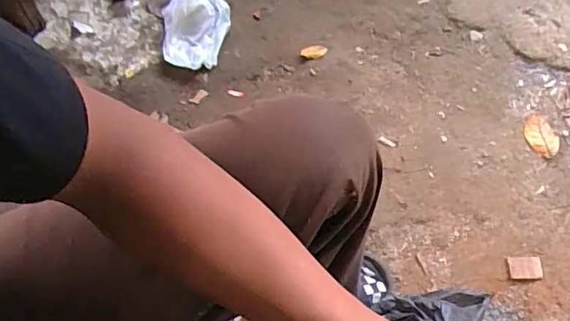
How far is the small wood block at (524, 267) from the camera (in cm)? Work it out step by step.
Edge pixels: (506, 269), (542, 269)
Real span ~ 6.3 cm
Span in the image = 542 - 506 = 36 px
Focal length ~ 510 px
Depth = focal length * real span / span in the image = 510 * 6.3 / 36 = 89.2 cm
